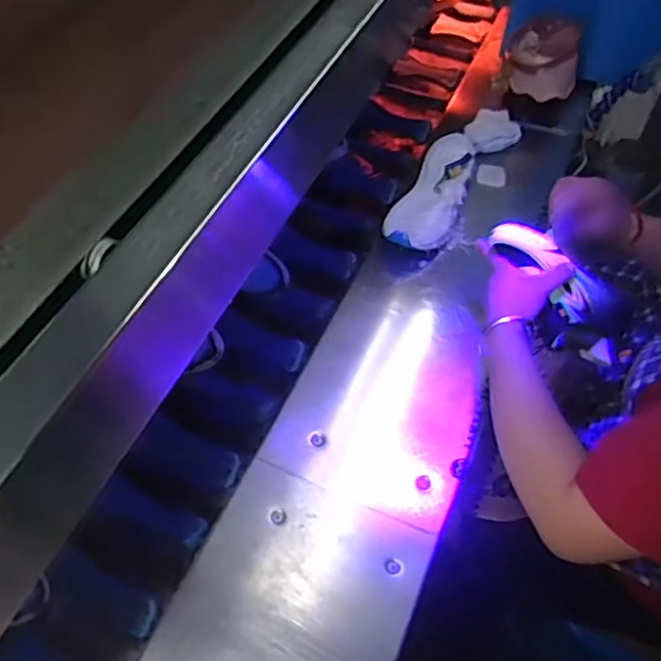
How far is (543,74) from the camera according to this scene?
44.68 inches

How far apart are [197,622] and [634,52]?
123.0 centimetres

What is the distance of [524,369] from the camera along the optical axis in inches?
26.21

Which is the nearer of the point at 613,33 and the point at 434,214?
the point at 434,214

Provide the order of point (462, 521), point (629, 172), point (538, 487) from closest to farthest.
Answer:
point (538, 487) < point (462, 521) < point (629, 172)

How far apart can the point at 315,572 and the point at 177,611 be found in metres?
0.153

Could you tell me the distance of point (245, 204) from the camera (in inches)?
30.51

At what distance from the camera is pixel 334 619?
679 millimetres

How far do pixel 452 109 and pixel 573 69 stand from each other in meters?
0.223

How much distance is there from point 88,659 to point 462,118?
3.461 ft

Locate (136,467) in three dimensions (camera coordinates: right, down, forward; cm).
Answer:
(-24.1, 17.1, 79.6)

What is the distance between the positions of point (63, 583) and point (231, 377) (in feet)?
1.112

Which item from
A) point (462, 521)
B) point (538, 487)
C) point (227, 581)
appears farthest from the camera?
point (462, 521)

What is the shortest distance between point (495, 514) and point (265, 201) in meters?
0.537

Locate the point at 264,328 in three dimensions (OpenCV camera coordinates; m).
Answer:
(-0.097, -0.004, 0.941)

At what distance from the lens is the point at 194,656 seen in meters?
0.658

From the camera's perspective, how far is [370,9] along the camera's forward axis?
593 mm

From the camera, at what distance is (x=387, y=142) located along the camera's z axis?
1.380m

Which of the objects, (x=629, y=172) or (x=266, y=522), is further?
(x=629, y=172)

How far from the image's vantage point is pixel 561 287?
73.6cm

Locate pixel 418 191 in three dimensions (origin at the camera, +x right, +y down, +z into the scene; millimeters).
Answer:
(140, -223, 1023)

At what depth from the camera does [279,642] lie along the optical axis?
0.661 m
